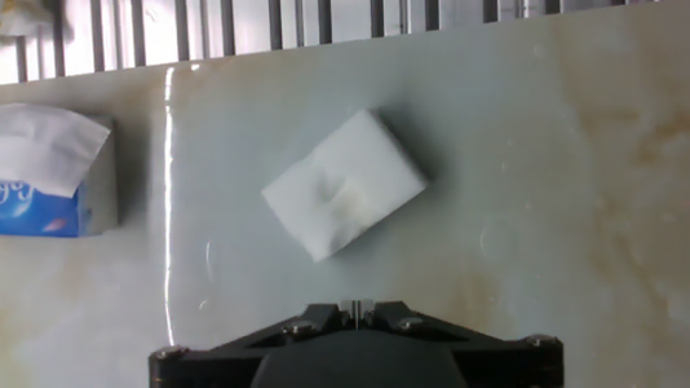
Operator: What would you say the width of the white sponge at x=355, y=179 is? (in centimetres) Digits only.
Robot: 6.7
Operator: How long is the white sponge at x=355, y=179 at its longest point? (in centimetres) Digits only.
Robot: 10.0
